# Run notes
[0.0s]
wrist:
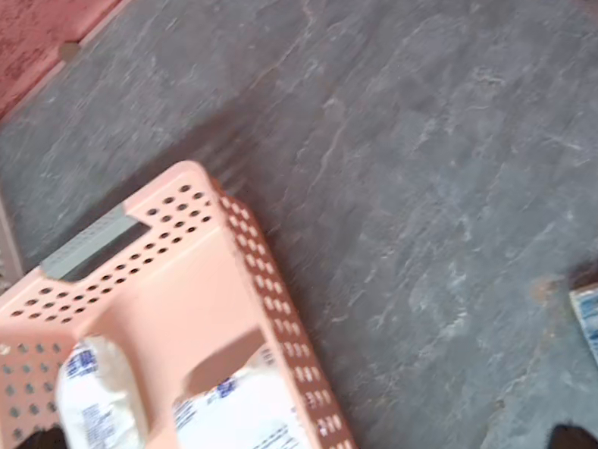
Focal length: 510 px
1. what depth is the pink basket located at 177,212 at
37.8 centimetres
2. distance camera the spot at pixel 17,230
51.0 centimetres
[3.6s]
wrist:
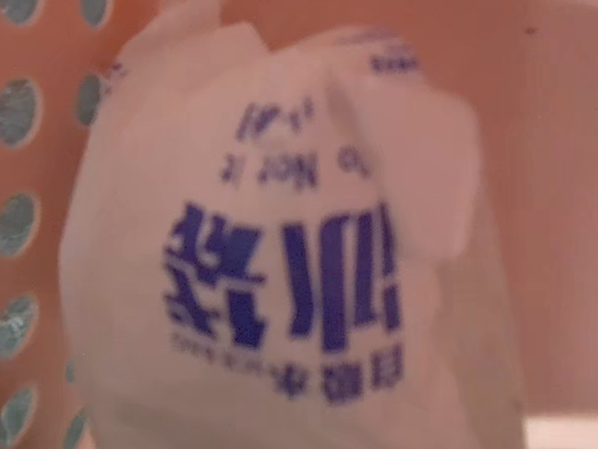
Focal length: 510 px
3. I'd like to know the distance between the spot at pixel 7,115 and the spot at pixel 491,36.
7.7 centimetres
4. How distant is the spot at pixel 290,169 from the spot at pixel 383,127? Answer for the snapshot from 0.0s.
7.9 centimetres
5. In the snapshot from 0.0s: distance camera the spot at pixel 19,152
53.4 centimetres
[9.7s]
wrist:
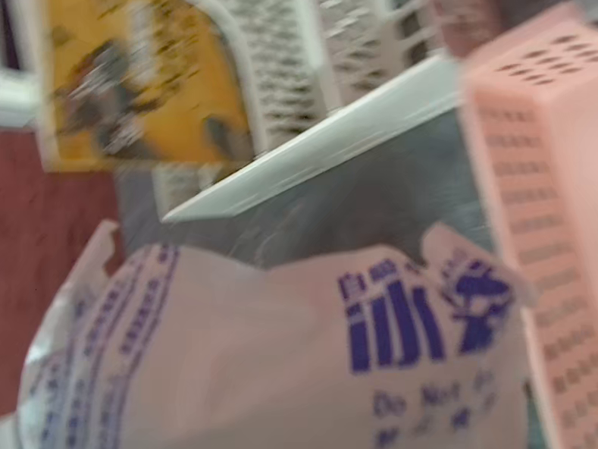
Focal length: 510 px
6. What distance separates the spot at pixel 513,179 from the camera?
28.2 centimetres
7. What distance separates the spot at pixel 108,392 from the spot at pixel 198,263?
2.1 centimetres
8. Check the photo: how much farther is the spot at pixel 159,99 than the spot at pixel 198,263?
28.1 centimetres
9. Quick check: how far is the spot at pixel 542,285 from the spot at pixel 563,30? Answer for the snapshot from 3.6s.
4.3 centimetres
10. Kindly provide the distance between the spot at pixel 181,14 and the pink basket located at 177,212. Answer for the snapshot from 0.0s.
21.6 centimetres
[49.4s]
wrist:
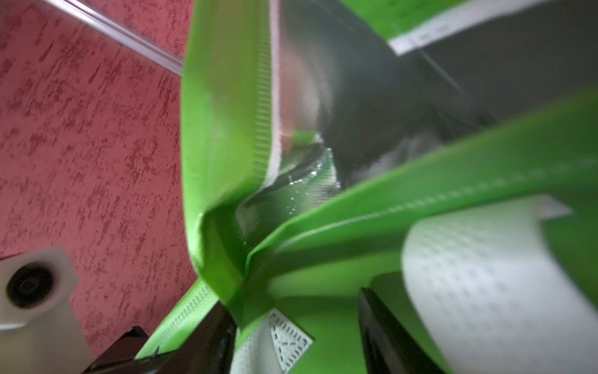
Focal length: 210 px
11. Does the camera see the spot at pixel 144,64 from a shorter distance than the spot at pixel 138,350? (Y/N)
N
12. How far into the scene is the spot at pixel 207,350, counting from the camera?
7.1 centimetres
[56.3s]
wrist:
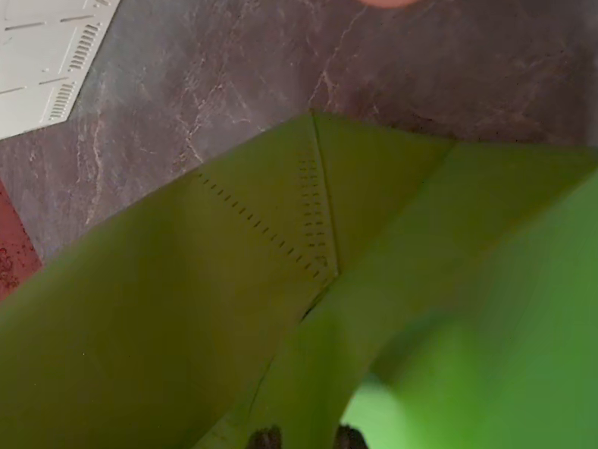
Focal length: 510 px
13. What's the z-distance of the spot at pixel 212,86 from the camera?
31.7 centimetres
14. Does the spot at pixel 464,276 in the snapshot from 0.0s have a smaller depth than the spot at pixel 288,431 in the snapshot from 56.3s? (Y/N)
N
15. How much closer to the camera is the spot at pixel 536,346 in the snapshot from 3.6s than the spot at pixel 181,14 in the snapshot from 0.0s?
38.6 centimetres
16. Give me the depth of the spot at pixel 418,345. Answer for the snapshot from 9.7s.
6.3 centimetres
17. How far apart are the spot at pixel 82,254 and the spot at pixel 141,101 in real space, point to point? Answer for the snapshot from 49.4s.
39.4 centimetres
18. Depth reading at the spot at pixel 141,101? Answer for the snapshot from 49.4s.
60.3 centimetres
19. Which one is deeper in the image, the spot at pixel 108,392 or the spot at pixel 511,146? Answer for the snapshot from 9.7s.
the spot at pixel 511,146
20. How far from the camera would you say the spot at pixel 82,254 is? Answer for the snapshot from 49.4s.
48.8 centimetres
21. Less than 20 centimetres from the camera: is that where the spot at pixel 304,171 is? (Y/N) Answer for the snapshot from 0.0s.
N
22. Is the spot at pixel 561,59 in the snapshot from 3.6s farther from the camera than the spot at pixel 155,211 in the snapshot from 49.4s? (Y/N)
N
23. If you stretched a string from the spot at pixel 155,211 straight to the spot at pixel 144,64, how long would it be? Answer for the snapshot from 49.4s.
40.5 centimetres
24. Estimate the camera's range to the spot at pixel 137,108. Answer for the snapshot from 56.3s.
38.9 centimetres
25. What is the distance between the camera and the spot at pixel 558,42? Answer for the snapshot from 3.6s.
8.3 centimetres
